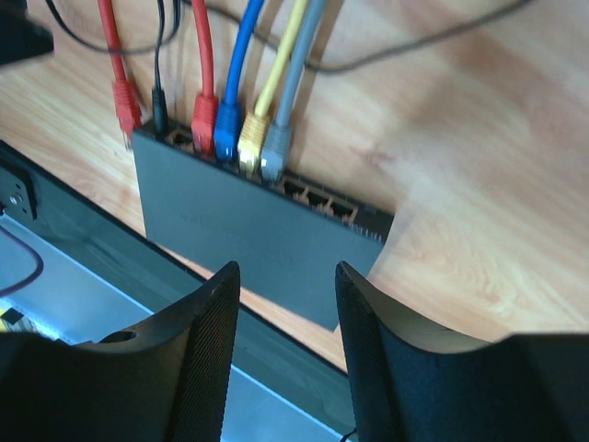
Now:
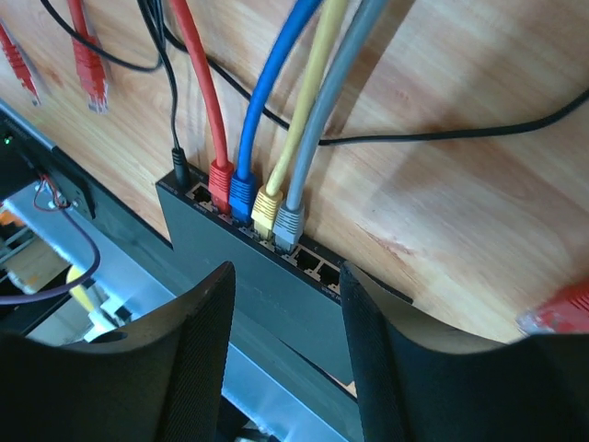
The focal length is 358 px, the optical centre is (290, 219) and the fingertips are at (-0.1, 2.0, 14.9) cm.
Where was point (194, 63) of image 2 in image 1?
out of view
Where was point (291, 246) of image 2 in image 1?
[278, 173]
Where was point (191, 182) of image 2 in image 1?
[169, 129]
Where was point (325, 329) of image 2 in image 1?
[313, 261]
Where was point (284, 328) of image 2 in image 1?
[264, 280]
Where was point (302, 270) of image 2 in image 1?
[290, 196]
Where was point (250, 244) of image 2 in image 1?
[235, 178]
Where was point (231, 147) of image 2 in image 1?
[216, 79]
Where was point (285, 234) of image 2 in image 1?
[273, 158]
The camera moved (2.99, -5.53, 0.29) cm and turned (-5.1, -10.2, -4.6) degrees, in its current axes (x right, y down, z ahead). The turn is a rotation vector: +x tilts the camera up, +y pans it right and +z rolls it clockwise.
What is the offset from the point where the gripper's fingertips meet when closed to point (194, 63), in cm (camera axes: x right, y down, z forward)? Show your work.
In image 1: out of view, so can't triangulate
Depth ~ 14.2 cm
Right of the camera = (x - centre x) * depth / focal length = (194 - 290) * 14.2 / 358 = -3.8 cm
Down from the camera = (y - centre y) * depth / focal length = (63 - 219) * 14.2 / 358 = -6.2 cm
Offset = (right, down, depth) - fingertips = (-3.8, -6.2, 14.2) - (-0.1, 2.0, 14.9) = (-3.7, -8.2, -0.7) cm
Between the fingers? no
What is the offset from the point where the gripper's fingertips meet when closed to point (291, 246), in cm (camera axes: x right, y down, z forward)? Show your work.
In image 1: (278, 173)
Lens distortion: small
Corrected for the turn = (278, 173) rotated by (5.1, 10.2, 4.6) degrees = (348, 141)
Parallax in y = 141 - 246 = -105 px
Pixels from centre = 141 - 219 = -78 px
Depth = (focal length * move down - pixels from centre * move ahead) / parallax = (358 * (-5.53) - (-78) * 0.29) / (-105) = (-1979.74 - (-22.62)) / (-105) = -1957.12 / (-105) = 18.6 cm
Right of the camera = (x - centre x) * depth / focal length = (291 - 290) * 18.6 / 358 = 0.1 cm
Down from the camera = (y - centre y) * depth / focal length = (246 - 219) * 18.6 / 358 = 1.4 cm
Offset = (right, down, depth) - fingertips = (0.1, 1.4, 18.6) - (-0.1, 2.0, 14.9) = (0.2, -0.6, 3.7) cm
Between the fingers? no
